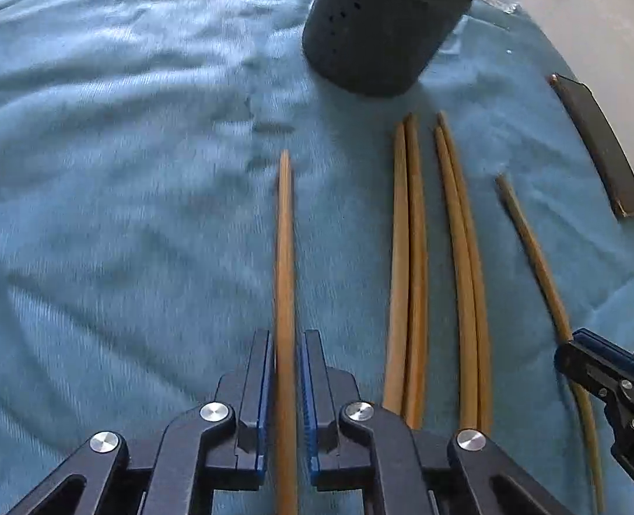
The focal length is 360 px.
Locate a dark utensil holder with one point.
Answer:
(384, 18)

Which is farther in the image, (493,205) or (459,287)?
(493,205)

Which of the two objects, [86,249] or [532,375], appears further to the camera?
[532,375]

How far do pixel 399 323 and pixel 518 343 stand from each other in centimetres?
7.6

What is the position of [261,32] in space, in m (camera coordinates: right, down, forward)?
(-0.031, -0.136, 0.184)

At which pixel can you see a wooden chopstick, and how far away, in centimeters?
[285, 269], 13.7 centimeters

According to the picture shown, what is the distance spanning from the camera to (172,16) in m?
0.173

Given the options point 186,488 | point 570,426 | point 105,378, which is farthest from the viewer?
point 570,426

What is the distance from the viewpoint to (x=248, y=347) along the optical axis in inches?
4.98

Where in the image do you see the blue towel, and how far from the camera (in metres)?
[87,123], 0.136 metres

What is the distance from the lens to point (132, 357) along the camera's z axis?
0.370 feet

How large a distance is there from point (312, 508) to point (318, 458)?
7.1 centimetres

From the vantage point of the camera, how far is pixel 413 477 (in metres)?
0.055

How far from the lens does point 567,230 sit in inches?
7.98

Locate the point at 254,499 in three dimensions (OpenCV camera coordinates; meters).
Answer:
(-0.021, 0.089, 0.108)

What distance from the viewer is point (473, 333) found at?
0.489 ft

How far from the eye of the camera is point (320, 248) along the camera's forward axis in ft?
0.484

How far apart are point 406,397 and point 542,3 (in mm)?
673

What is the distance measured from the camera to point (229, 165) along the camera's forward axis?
148 mm

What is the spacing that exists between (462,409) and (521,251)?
0.318 ft
